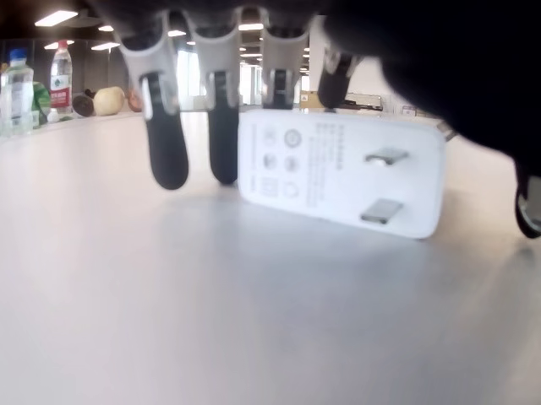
In three-dimensional space, how far apart are the charger at (x=338, y=173) and the surface at (x=399, y=188)?
Roughly 1.8 centimeters.
In three-dimensional space, how far apart are the surface at (x=399, y=209) and the surface at (x=297, y=195)?
Roughly 3.2 centimeters.
In three-dimensional space, how far apart are the surface at (x=328, y=156) and the surface at (x=431, y=190)?
Roughly 3.1 centimeters.
In three-dimensional space, how far apart are the surface at (x=28, y=108) and the surface at (x=404, y=133)?
Roughly 54.8 centimeters.
